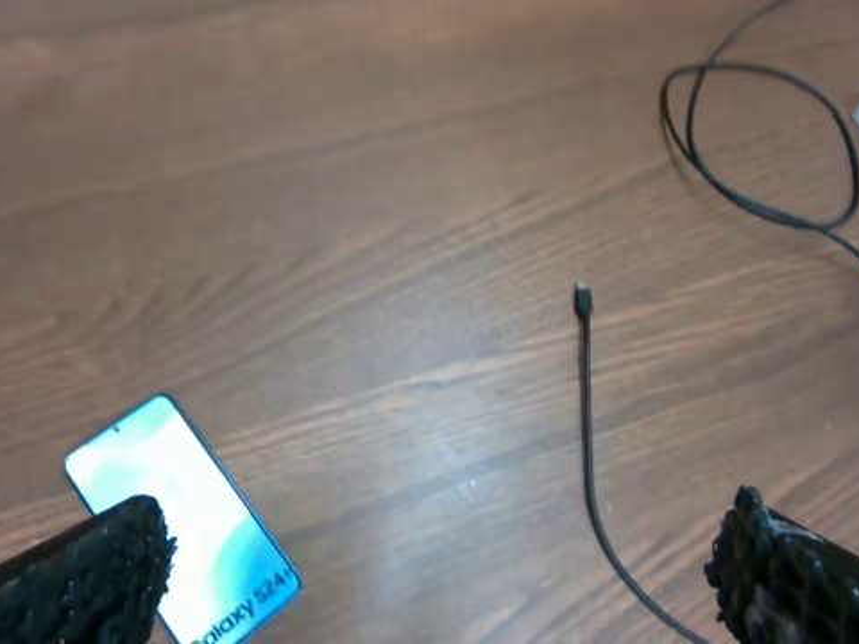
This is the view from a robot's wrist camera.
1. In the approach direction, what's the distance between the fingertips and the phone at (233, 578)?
17.5 cm
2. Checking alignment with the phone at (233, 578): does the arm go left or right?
Left
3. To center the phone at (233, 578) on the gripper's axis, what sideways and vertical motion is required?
Left: 13.2 cm, down: 22.1 cm
